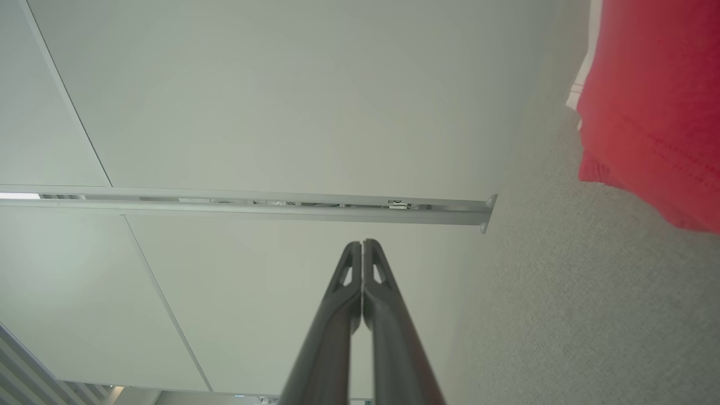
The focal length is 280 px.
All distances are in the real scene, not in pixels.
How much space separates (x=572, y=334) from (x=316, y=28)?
494mm

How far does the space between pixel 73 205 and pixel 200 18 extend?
1.690ft

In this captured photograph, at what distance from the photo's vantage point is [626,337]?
200mm

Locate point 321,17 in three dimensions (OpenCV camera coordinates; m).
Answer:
(-0.055, -0.310, 0.410)

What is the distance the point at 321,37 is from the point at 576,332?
48.5cm

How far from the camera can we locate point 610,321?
21.3cm

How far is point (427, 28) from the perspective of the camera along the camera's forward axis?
407 millimetres

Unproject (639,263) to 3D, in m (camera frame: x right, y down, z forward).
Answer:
(0.204, 0.028, 0.192)

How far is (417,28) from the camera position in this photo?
407mm

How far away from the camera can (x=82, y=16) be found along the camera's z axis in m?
0.409

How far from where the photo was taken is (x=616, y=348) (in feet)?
0.680

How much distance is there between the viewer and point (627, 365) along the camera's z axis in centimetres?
19.7

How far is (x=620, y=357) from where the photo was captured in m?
0.203

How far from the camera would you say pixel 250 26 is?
1.352 feet

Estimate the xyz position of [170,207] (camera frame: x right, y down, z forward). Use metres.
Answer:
(-0.399, -0.038, 0.587)

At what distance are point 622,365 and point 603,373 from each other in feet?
0.073
